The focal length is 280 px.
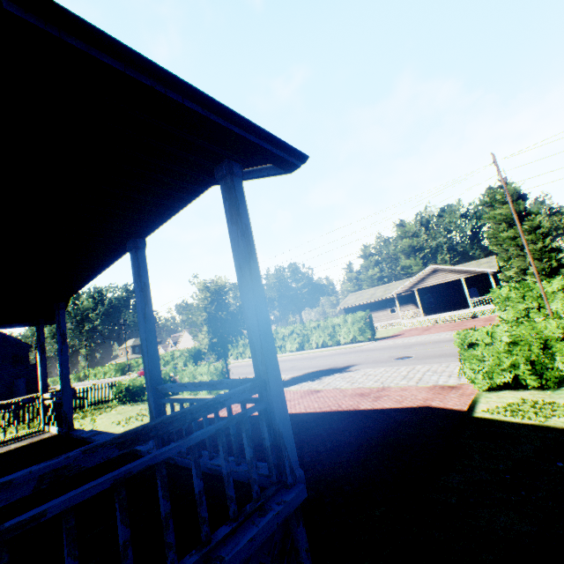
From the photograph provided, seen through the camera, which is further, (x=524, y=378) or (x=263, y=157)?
(x=524, y=378)

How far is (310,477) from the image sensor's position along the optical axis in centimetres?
450

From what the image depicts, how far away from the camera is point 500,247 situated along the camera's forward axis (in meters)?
70.2

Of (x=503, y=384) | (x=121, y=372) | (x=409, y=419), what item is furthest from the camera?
(x=121, y=372)

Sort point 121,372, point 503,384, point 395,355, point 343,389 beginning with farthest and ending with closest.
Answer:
point 121,372, point 395,355, point 343,389, point 503,384

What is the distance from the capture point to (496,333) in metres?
8.16

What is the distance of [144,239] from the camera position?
4.83m

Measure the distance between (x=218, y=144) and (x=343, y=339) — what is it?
93.9ft

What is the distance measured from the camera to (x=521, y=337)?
25.5ft

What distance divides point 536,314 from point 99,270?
26.3 meters

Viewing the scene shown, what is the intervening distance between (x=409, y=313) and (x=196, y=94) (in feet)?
133

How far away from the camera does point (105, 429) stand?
10883 millimetres

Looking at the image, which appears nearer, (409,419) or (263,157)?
(263,157)

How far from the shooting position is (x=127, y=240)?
4727 mm

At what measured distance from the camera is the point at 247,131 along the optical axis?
272cm

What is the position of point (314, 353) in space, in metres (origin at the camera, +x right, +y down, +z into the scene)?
(3.18, 7.11, 27.92)

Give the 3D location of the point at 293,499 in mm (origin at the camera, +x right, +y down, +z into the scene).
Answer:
(97, 1911, 2480)

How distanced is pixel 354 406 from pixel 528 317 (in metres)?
20.0

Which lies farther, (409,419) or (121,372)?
(121,372)

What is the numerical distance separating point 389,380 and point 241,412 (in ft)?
35.9

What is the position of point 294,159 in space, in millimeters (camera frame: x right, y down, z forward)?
(151, -1438, 3322)

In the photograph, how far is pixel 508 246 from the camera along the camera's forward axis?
67375 millimetres

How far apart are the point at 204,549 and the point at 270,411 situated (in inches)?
42.9
